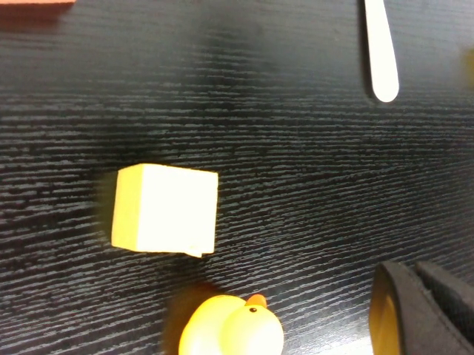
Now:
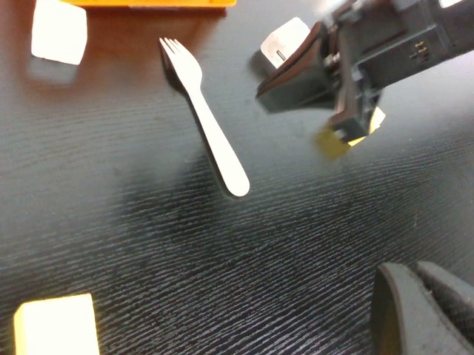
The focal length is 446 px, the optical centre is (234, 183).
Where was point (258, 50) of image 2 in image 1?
out of view
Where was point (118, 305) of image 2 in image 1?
[228, 189]
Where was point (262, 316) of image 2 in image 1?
[369, 246]
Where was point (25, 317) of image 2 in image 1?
[144, 181]
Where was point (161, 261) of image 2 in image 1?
[282, 154]
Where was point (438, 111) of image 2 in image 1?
out of view
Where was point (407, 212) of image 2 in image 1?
out of view
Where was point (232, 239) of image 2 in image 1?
[360, 151]
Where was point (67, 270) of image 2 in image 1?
[183, 133]
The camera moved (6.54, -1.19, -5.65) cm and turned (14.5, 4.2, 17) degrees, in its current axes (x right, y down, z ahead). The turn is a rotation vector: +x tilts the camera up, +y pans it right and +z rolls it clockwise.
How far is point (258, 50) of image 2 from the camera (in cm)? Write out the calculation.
Match in image 1: out of view, so can't triangulate
Depth by eye ~ 49.4 cm
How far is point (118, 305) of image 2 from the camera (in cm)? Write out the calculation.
Match in image 1: (228, 189)
Lens distortion: small
Without the rotation = (228, 189) rotated by (-14.5, -4.2, -17) degrees = (214, 310)
Shift in x = 214 - 118 = 96 px
Pixels from centre = 214 - 234 = -20 px
Depth = (focal length * move right - pixels from centre * move ahead) / shift = (446 * 6.54 - (-20) * (-5.65)) / 96 = (2916.84 - 113) / 96 = 2803.84 / 96 = 29.2 cm
